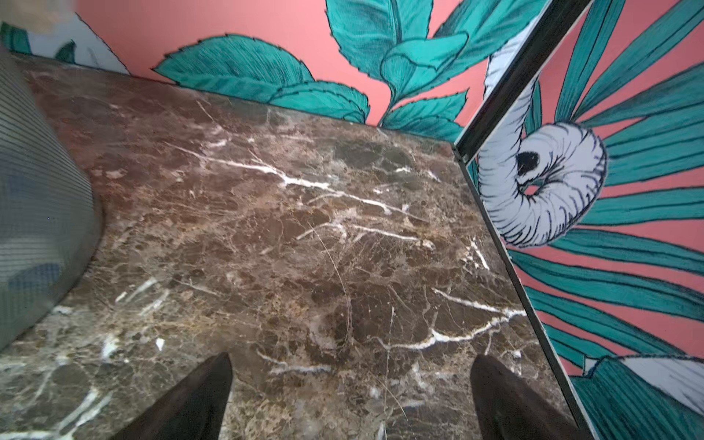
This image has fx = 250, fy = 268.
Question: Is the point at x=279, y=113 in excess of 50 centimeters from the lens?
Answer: no

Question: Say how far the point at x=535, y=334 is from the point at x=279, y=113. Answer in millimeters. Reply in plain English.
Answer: The vector from the point at x=535, y=334 to the point at x=279, y=113 has a length of 425 millimeters.

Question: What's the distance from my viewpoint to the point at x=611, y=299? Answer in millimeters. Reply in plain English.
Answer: From where the picture was taken, the point at x=611, y=299 is about 270 millimeters away.

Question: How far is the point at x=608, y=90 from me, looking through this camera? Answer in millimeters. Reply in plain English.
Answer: Relative to the camera, the point at x=608, y=90 sits at a depth of 291 millimeters.

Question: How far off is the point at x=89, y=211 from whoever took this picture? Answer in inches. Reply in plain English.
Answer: From the viewpoint of this photo, the point at x=89, y=211 is 8.0 inches away.

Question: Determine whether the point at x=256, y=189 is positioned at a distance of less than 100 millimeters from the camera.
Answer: no

